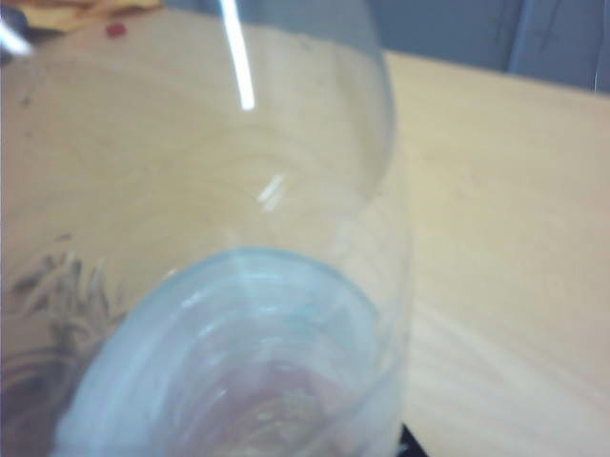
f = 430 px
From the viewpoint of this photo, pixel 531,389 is 25.0cm away.
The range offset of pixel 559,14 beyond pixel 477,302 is 115.0cm.
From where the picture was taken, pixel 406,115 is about 47.2cm away.
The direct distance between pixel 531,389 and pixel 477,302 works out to 6.4cm.
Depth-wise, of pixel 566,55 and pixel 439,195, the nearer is pixel 439,195.
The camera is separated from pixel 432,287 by 30.7cm.
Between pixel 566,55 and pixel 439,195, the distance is 148.1cm.
